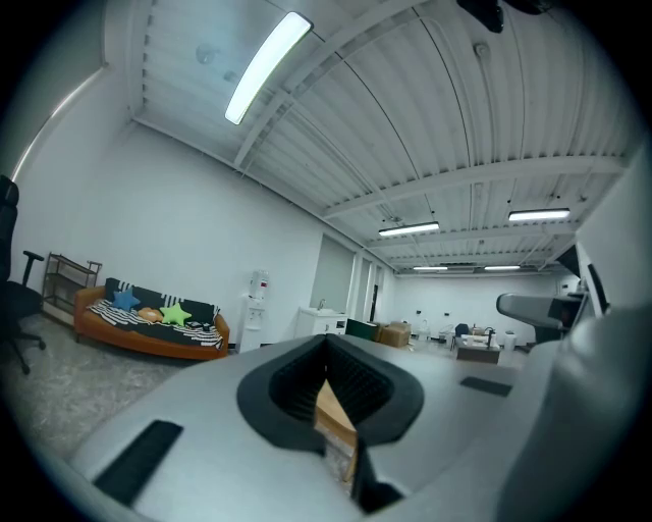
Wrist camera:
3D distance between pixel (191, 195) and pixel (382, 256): 210.3 in
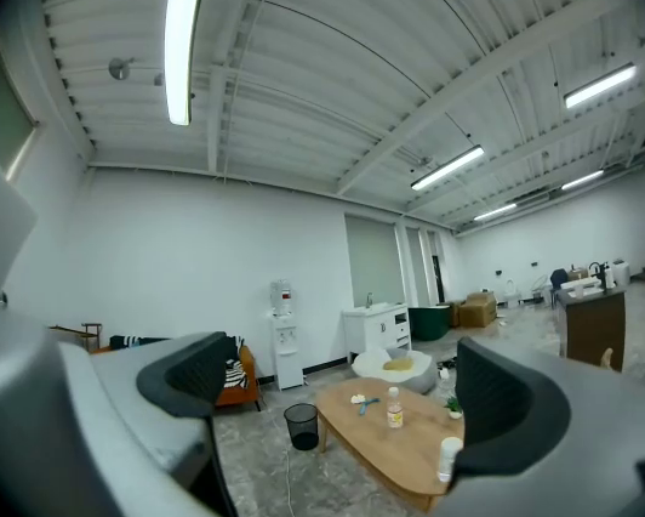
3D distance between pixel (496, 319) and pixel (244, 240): 200.7 in
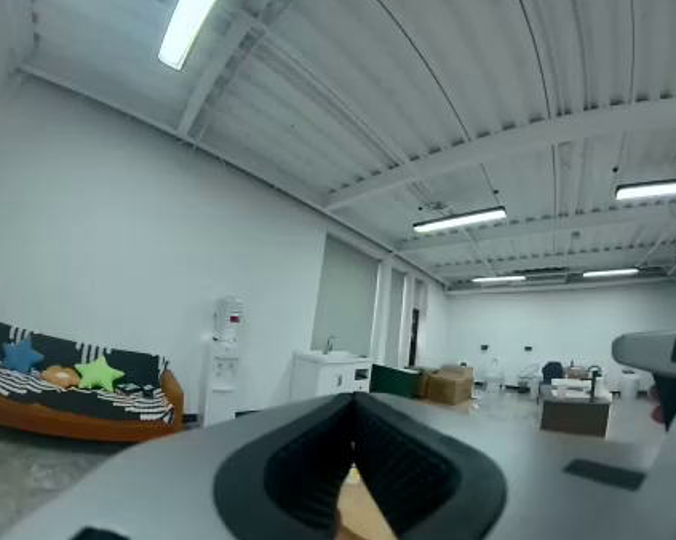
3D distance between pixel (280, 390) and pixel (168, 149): 112.6 in
